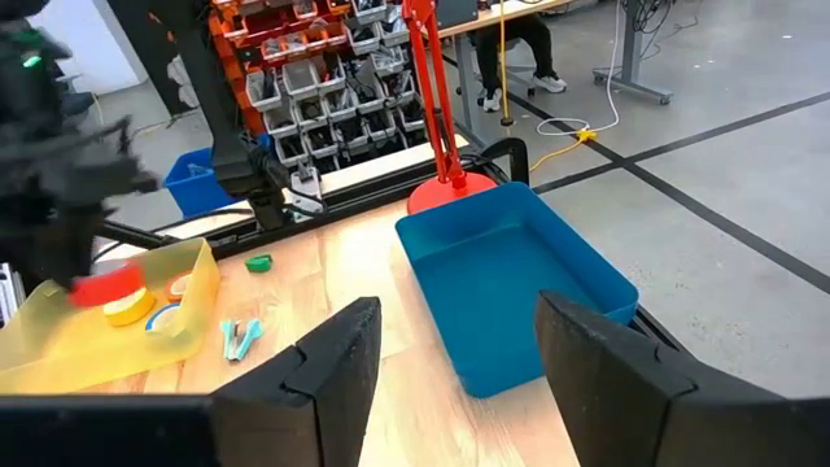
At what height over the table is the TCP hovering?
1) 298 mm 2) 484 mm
1)
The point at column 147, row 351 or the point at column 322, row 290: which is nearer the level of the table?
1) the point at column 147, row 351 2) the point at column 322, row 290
2)
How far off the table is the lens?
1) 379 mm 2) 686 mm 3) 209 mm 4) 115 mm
1)
